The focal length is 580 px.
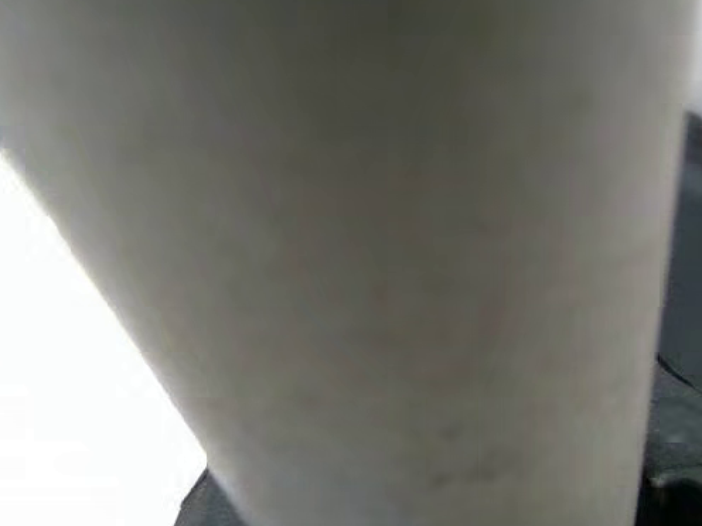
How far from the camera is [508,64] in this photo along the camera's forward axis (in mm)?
40

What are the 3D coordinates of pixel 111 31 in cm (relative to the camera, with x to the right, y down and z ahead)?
(-1.6, -1.6, 4.0)

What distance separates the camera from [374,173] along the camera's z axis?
0.135 ft

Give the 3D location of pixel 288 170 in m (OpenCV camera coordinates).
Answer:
(-0.004, -0.007, 0.041)

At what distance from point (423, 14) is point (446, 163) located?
0.033 feet

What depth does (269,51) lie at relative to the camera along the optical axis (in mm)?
39

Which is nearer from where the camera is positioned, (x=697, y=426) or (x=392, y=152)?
(x=392, y=152)

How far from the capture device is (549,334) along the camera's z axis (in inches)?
1.90

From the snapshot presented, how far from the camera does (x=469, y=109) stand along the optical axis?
41mm

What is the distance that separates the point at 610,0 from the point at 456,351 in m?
0.03

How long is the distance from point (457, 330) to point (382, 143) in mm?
16

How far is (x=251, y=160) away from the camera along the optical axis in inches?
1.62

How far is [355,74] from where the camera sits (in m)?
0.04

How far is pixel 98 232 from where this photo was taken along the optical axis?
48 mm

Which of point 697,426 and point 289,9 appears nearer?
point 289,9

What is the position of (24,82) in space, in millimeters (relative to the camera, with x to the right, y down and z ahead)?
(-24, -13, 44)

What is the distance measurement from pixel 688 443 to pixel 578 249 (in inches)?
1.20

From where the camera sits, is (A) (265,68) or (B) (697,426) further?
(B) (697,426)

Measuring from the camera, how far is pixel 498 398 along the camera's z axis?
0.163ft
